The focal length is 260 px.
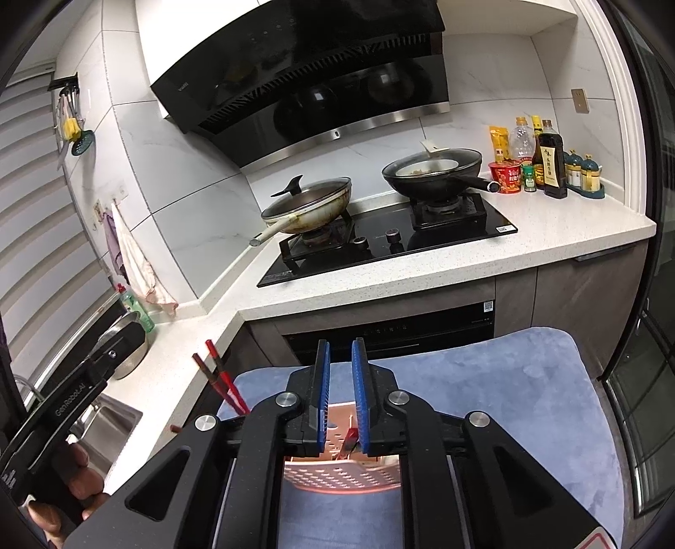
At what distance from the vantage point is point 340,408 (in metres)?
0.25

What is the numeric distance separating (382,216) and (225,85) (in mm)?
713

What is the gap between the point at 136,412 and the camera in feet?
1.42

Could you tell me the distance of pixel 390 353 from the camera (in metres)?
0.70

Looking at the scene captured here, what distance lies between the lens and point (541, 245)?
467 mm

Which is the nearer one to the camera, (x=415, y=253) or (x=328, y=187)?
(x=415, y=253)

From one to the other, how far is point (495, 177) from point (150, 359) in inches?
51.76

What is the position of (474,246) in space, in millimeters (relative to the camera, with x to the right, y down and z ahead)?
(322, -88, 561)

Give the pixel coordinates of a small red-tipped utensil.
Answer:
[350,439]

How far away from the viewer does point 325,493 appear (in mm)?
275

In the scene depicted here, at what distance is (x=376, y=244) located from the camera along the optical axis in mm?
737

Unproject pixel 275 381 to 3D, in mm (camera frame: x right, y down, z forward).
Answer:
(-129, 199, 496)

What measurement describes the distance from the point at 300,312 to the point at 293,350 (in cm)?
17.8

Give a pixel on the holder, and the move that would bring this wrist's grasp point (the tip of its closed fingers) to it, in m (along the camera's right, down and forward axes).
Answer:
[342, 477], offset (0.002, 0.171, 0.095)

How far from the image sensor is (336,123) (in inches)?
32.42

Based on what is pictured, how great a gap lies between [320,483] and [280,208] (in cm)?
73.9

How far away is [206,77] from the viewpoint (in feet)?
1.73

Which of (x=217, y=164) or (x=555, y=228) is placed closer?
(x=555, y=228)

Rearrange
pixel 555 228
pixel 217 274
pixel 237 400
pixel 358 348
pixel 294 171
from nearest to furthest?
pixel 358 348
pixel 237 400
pixel 555 228
pixel 217 274
pixel 294 171

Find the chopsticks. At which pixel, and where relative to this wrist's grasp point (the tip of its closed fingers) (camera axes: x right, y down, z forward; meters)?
(222, 376), offset (-0.129, 0.065, 0.124)
